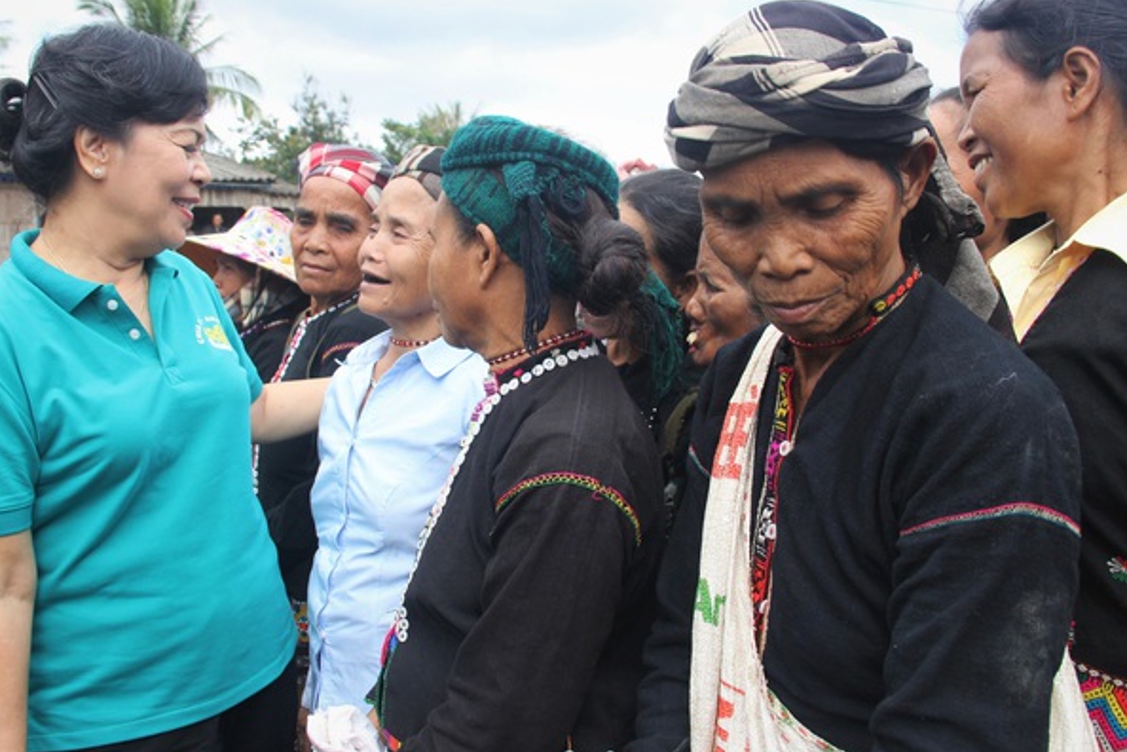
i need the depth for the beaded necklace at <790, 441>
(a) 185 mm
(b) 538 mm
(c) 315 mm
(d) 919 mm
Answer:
(d)
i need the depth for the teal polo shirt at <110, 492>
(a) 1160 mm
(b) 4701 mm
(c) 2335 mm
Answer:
(a)
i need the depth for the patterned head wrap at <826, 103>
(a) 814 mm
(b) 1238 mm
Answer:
(a)
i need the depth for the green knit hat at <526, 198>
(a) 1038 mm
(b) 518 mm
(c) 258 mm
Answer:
(a)
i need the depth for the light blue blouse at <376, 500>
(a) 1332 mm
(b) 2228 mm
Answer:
(a)
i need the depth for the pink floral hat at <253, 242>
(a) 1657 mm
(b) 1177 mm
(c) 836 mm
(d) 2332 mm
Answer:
(d)
